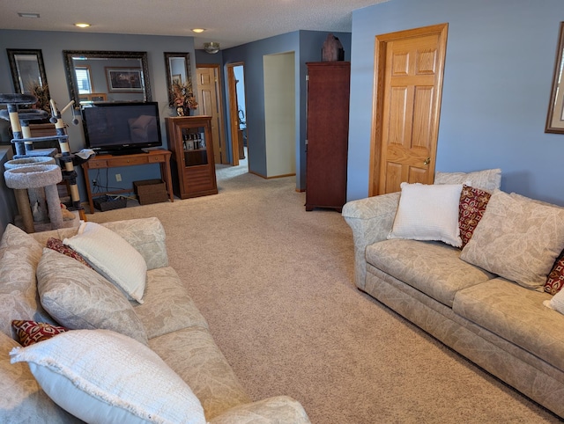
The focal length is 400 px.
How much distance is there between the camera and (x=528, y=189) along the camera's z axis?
9.18ft

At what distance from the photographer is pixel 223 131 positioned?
8.23 metres

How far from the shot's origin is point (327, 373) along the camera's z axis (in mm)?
2168

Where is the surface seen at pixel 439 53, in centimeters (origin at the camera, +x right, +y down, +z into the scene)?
(132, -133, 333)

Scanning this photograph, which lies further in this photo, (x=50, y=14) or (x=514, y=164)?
(x=50, y=14)

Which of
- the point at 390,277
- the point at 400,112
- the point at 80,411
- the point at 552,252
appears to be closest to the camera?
the point at 80,411

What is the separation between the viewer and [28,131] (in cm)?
349

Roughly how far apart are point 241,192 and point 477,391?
4664mm

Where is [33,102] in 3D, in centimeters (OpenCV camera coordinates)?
(-179, -79, 285)

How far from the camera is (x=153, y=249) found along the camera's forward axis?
7.88 ft

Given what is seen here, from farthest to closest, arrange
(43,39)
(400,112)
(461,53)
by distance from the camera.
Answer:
(43,39)
(400,112)
(461,53)

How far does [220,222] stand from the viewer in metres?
4.78

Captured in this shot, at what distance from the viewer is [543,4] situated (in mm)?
2551

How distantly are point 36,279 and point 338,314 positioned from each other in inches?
72.7

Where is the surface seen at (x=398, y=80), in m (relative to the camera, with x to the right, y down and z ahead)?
(1.13, -1.27, 3.84)

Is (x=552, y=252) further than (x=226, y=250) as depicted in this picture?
No

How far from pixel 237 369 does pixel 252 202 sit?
11.6 feet

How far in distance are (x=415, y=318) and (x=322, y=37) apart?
4.44 meters

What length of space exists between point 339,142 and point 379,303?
2.45 metres

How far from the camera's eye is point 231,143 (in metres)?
8.24

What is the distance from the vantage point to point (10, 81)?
195 inches

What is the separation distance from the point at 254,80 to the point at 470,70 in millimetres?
4363

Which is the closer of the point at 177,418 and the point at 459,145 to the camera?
the point at 177,418
